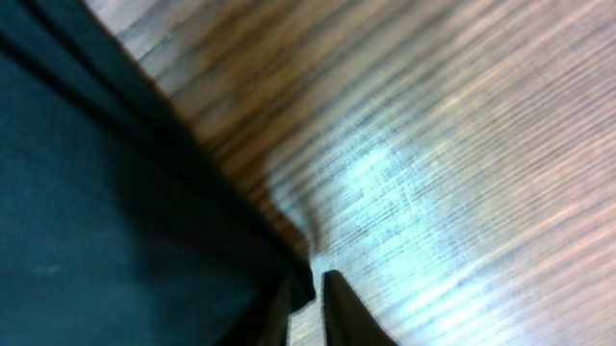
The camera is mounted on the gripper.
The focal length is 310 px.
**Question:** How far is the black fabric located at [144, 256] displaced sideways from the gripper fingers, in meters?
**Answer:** left: 0.049m

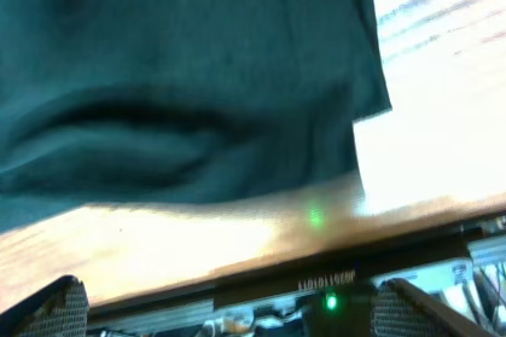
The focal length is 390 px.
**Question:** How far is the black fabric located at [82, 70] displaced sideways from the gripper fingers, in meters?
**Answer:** left: 0.050m

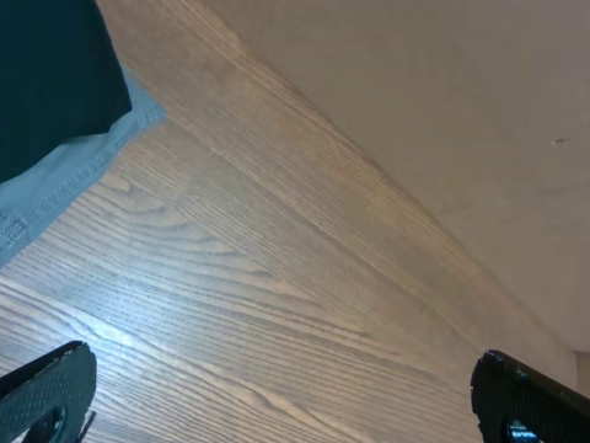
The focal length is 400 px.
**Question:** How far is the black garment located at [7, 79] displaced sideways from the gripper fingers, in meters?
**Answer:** left: 0.151m

